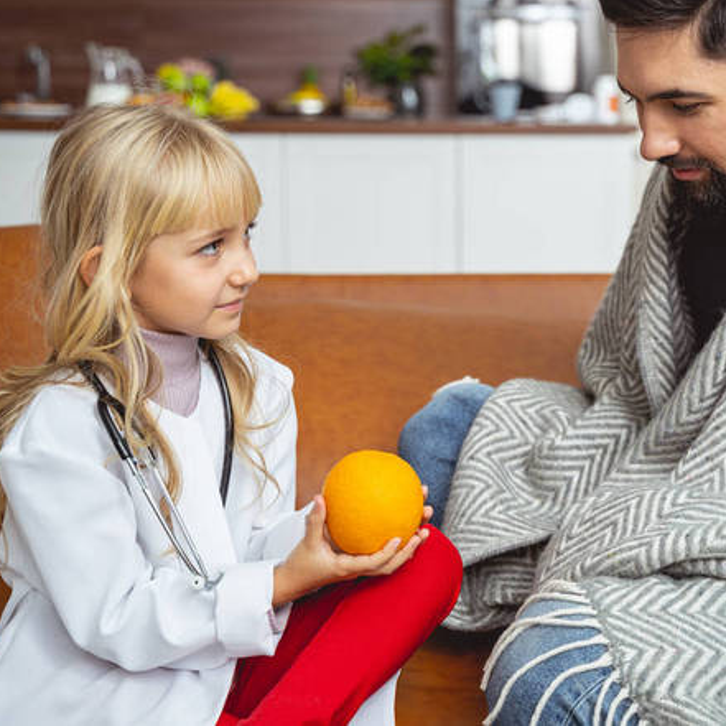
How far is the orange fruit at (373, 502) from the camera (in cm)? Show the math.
Edges: (369, 449), (369, 555)
True size ≈ 9.8 cm
Apparent size = 555 − 449 = 106 px
Focal length ≈ 1140 px
Depth = focal length × true size / apparent size = 1140 × 9.8 / 106 = 105.4 cm
